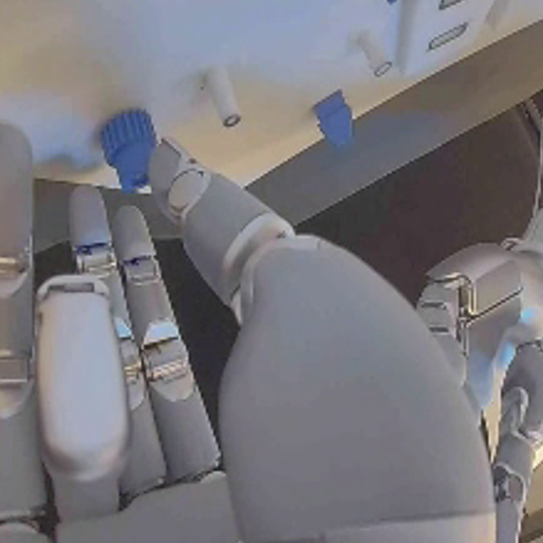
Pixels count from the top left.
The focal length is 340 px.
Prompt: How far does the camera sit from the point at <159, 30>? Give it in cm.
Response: Maybe 9.0 centimetres.

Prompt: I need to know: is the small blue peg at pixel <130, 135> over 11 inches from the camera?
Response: No.

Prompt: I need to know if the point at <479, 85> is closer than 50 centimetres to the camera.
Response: Yes.

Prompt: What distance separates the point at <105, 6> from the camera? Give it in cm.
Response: The depth is 7.1 centimetres.

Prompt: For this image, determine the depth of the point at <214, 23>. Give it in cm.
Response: Its depth is about 9.9 centimetres.

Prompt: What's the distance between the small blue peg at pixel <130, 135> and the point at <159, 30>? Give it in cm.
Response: Estimated: 3.6 centimetres.

